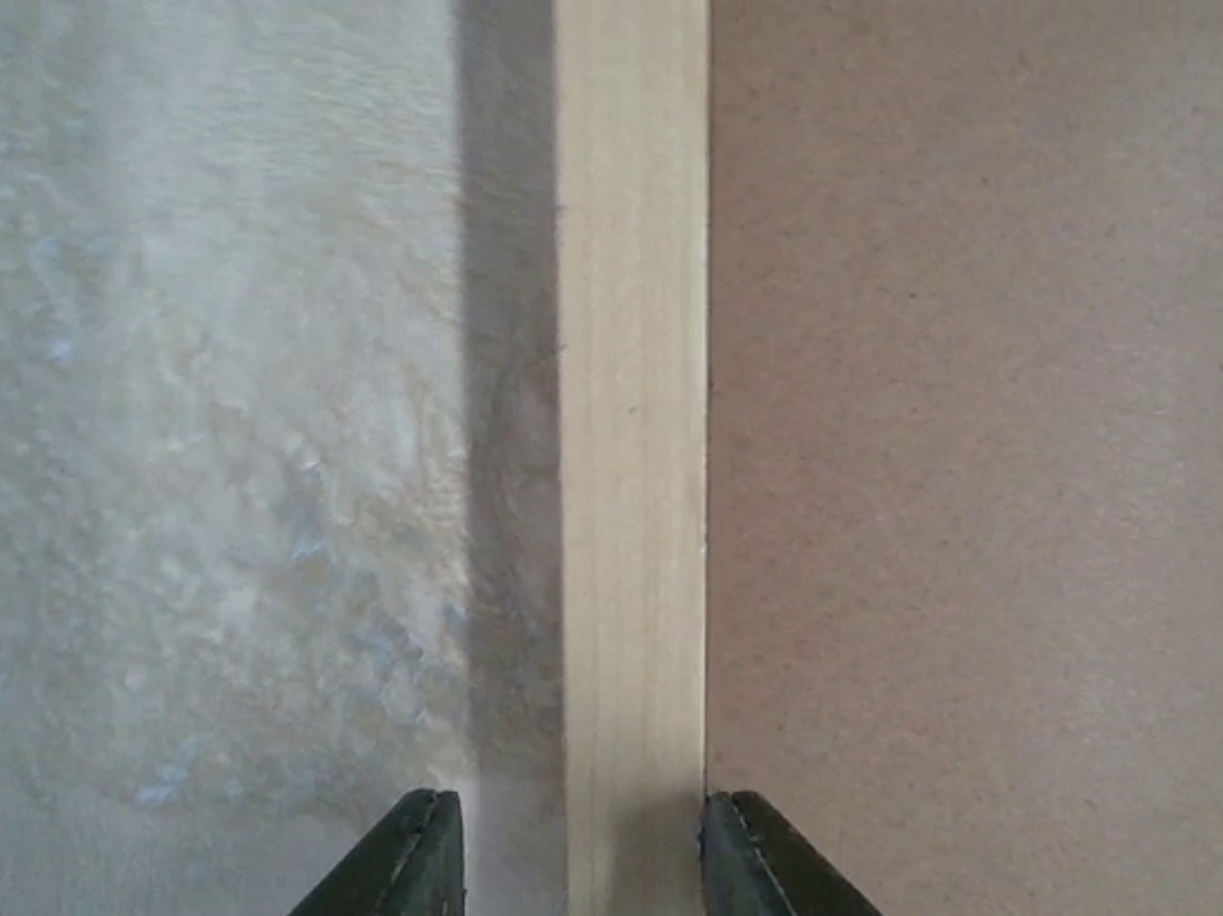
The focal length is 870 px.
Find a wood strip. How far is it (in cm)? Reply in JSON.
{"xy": [630, 54], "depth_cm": 9.0}
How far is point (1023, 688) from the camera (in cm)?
10.7
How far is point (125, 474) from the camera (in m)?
0.104
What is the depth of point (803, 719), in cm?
10.8
